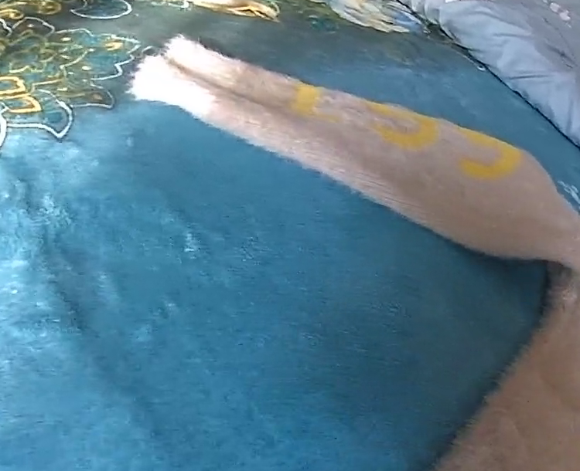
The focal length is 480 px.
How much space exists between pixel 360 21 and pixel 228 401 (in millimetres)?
480

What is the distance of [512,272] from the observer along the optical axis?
0.274m

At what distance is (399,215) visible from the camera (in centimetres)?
27.1

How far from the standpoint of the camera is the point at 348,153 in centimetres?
27.3

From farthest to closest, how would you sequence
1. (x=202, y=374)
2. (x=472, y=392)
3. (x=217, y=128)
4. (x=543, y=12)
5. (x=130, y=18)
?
(x=543, y=12)
(x=130, y=18)
(x=217, y=128)
(x=472, y=392)
(x=202, y=374)

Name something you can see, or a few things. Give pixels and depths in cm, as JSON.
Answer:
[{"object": "blue daisy quilt", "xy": [559, 13], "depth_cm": 73.9}, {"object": "teal bed blanket", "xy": [143, 299], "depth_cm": 18.4}, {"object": "fuzzy beige sweater", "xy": [544, 438], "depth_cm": 17.0}]

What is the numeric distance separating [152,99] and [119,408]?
18.4 centimetres

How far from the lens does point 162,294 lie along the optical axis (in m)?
0.188

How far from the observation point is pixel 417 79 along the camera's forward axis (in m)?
0.443

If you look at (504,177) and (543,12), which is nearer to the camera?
(504,177)

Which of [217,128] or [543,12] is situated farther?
[543,12]

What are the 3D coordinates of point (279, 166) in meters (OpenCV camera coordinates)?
(-0.006, -0.039, 0.266)

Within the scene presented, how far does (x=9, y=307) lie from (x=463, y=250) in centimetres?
23.9

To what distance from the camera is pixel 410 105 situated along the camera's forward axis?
0.391 meters

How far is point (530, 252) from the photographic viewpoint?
26.6cm

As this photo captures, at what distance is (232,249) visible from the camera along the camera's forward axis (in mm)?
215

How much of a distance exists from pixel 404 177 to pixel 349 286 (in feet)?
0.293

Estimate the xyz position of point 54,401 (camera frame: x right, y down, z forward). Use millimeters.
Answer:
(-85, 52, 146)
